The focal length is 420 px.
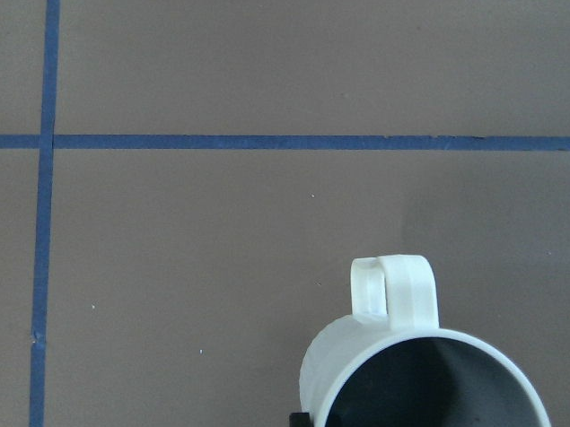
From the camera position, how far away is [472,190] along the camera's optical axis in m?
0.28

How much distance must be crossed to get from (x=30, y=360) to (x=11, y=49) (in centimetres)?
21.7

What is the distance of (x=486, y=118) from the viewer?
0.945 ft

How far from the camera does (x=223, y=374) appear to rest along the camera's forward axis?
27.9 cm

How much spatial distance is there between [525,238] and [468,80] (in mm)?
115

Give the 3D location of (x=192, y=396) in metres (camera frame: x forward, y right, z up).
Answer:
(0.278, -0.062, -0.123)

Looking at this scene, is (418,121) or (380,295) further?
(418,121)

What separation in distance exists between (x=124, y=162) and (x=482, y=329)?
0.27 m

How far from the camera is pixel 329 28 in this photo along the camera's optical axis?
294mm

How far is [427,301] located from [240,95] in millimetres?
186

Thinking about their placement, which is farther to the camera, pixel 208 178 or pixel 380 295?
pixel 208 178

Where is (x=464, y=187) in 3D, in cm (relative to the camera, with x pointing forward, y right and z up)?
(28.5, 12.3, 1.8)

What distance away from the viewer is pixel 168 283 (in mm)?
283

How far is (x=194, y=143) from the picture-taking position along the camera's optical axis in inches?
11.40

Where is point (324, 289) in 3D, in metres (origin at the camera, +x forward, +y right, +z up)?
(0.282, 0.027, -0.051)

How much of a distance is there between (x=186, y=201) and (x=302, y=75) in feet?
0.39

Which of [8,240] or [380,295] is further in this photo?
[8,240]

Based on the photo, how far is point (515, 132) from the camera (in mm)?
287

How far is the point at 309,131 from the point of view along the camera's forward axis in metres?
0.29

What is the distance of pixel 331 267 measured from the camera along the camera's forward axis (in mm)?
283

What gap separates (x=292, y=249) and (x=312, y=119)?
3.59 inches
